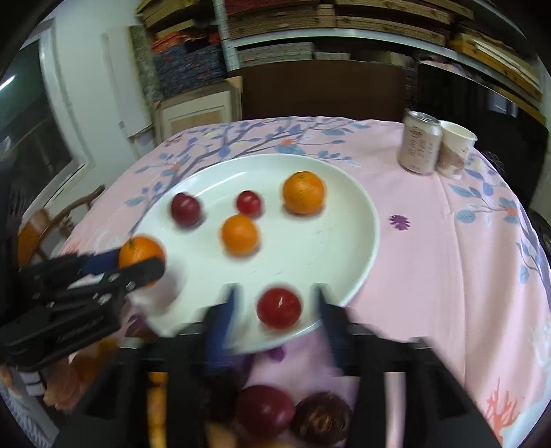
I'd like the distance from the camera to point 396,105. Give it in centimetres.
77.5
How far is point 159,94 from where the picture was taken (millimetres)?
1154
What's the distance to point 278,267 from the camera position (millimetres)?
188
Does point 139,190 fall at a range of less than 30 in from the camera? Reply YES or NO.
YES
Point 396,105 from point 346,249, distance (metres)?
0.980
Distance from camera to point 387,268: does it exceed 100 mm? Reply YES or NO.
YES
